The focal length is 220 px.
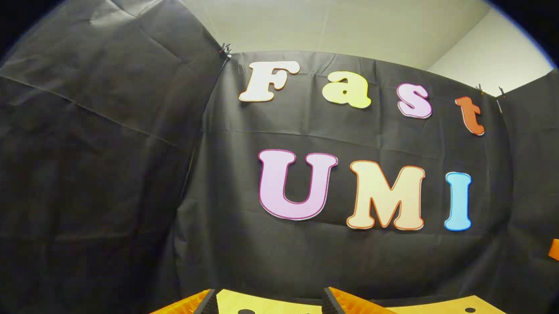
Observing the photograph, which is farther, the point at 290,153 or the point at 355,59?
the point at 355,59

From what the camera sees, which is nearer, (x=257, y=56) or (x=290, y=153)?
(x=290, y=153)

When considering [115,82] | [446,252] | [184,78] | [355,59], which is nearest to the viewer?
[115,82]

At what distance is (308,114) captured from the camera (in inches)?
36.07

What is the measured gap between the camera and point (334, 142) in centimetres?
84.0

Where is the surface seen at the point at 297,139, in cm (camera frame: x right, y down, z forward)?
(7.3, -8.5, 87.6)

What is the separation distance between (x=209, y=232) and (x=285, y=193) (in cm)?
38.0

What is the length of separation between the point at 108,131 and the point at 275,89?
77.7 centimetres

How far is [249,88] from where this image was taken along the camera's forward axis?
105.0 centimetres

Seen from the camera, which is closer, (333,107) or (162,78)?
(162,78)

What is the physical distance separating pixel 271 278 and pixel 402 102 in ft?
3.479

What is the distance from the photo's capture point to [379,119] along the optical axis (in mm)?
849

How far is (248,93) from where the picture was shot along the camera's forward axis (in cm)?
103.8

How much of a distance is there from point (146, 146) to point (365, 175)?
2.644 feet

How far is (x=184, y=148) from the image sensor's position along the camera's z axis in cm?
86.1

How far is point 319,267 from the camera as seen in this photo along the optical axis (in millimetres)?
658

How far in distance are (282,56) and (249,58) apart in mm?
203

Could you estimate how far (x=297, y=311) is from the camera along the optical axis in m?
0.472

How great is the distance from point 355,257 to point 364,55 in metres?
1.706

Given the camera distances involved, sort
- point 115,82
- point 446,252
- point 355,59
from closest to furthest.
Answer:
point 115,82, point 446,252, point 355,59

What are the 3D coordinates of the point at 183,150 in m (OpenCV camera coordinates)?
(-0.417, -0.043, 0.855)

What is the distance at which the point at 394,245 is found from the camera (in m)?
0.634

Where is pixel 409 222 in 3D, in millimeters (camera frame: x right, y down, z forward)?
(502, 261, 658)
